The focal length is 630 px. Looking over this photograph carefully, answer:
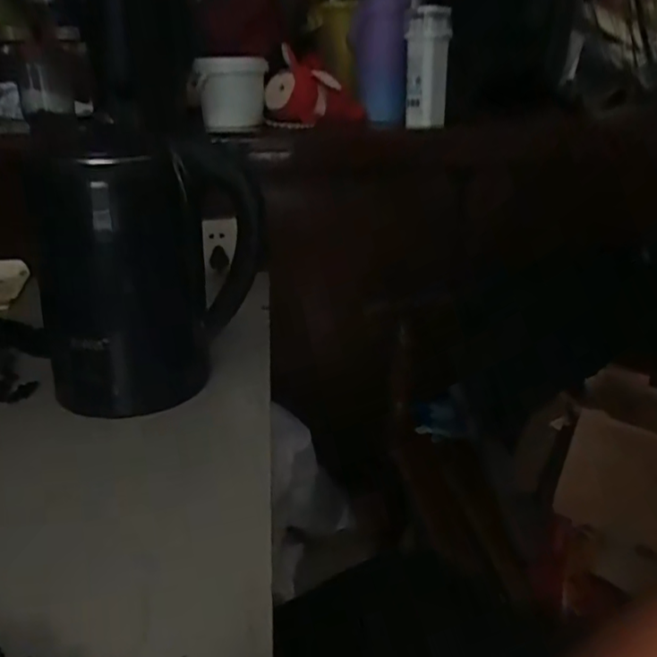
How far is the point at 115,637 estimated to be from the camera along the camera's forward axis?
1.159 feet

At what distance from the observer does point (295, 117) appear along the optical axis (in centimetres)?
99.3

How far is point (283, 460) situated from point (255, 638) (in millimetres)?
692

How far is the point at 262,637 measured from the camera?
355 mm

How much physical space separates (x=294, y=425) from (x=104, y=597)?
2.164ft

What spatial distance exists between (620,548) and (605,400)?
17.4 centimetres

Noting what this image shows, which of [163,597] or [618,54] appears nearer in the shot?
[163,597]

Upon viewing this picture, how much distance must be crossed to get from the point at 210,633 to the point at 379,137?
0.79 meters

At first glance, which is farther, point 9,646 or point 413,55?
point 413,55

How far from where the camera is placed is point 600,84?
3.346 feet

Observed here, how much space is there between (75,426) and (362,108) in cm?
69.6

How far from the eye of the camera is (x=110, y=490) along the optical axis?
0.51 metres

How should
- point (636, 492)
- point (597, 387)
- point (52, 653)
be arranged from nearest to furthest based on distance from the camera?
point (52, 653), point (636, 492), point (597, 387)

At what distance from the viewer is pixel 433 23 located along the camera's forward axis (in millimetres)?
917

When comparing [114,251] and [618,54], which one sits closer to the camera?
[114,251]

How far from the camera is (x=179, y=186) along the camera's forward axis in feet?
1.94

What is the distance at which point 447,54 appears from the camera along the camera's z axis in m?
0.97

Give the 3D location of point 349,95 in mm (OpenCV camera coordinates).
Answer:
(34, -373, 1015)

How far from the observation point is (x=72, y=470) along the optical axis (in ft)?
1.74

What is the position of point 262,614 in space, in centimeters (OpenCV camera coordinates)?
(-3.8, 16.5, 36.7)

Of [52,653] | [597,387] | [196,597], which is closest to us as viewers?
[52,653]

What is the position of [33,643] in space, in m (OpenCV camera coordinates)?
(-0.160, 0.170, 0.343)

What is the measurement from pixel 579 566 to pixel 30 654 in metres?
0.45
